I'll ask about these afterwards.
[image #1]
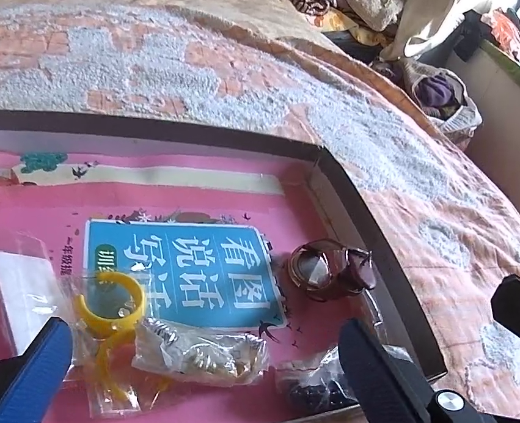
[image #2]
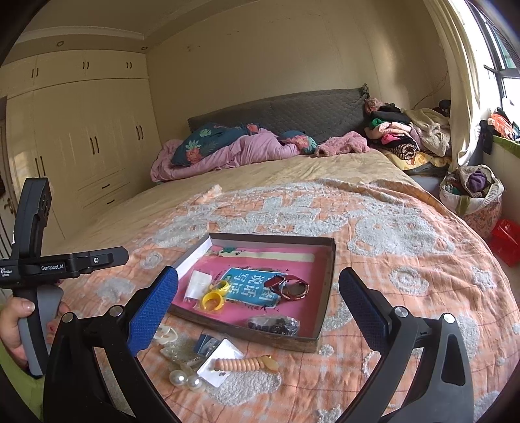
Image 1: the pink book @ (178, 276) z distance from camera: 0.221 m
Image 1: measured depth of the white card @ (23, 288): 0.159 m
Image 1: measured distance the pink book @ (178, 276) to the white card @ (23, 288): 0.093 m
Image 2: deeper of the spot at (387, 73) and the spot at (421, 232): the spot at (387, 73)
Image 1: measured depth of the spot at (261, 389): 0.189 m
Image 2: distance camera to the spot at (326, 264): 0.357 m
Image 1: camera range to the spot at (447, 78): 1.485 m
